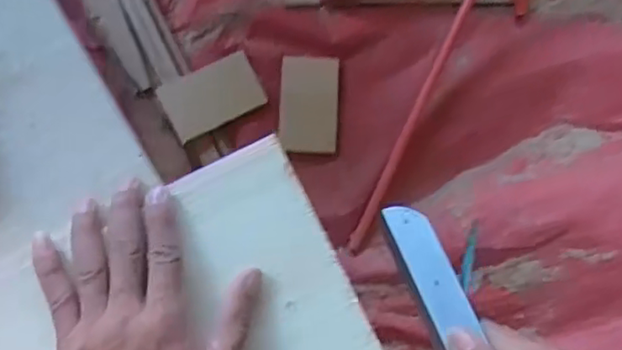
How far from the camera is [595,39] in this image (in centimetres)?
127.4

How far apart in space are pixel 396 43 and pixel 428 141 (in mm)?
202

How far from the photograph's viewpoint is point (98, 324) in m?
0.419

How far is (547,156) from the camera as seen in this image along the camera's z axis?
4.100 feet

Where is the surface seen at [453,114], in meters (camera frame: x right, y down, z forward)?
(0.274, -0.115, 1.203)

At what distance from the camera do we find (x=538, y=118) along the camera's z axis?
4.103 feet

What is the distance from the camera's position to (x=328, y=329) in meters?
0.457

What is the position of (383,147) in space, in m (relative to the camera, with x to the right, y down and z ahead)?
(0.141, -0.053, 1.218)

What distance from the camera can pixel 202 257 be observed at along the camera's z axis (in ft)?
1.470

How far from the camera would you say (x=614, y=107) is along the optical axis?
1254 millimetres

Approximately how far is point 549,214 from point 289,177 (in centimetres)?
93.4

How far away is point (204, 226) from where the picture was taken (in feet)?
1.473

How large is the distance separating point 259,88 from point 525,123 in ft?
1.748

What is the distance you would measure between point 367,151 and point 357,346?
79.0cm

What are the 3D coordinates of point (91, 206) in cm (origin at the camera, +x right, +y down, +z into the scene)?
(-15.9, 2.3, 45.3)

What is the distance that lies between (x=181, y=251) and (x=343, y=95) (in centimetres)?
83.1

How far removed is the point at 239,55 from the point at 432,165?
43.4 centimetres

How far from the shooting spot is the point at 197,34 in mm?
1229
